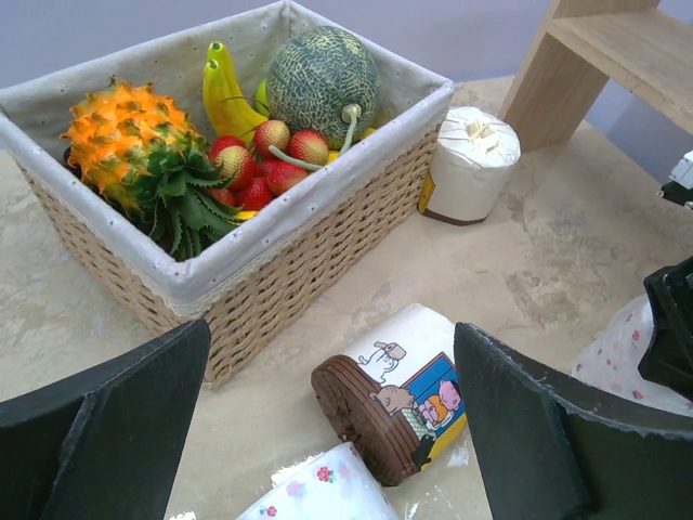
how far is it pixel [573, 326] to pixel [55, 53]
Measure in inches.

Around 27.8 in.

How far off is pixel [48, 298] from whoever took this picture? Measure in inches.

The depth is 16.9 in.

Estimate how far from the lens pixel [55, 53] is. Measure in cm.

51.0 cm from the camera.

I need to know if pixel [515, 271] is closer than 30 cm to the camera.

Nope.

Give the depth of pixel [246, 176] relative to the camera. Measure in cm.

Its depth is about 39.0 cm.

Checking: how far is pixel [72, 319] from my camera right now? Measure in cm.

The camera is 41.9 cm from pixel [72, 319].

